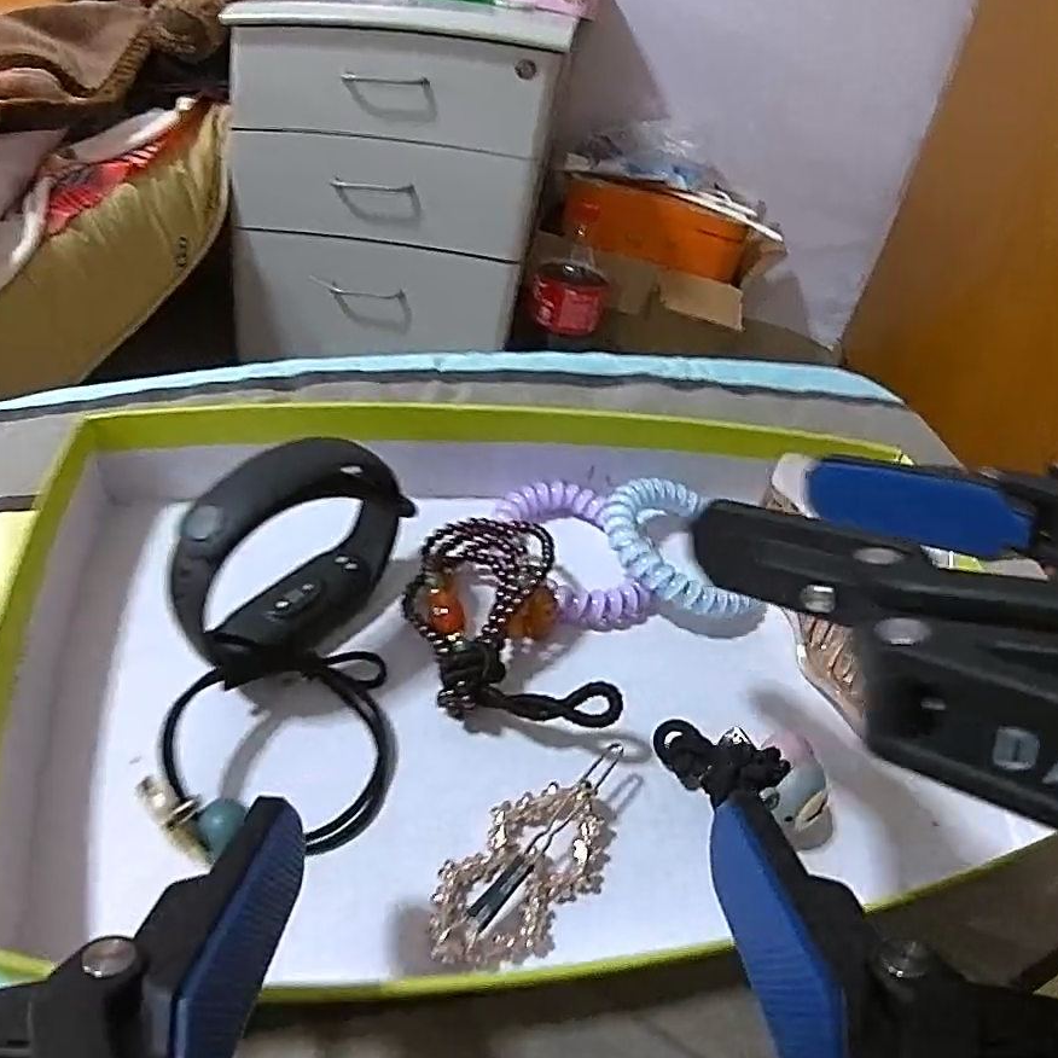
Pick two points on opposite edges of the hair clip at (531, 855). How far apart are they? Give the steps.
True size ≈ 2.6 cm
Endpoints: (490, 817), (575, 896)
Size in pixels = √((575 − 490)² + (896 − 817)²) = 116 px
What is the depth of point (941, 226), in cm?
88.2
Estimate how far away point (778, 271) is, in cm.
121.7
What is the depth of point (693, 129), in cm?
104.1
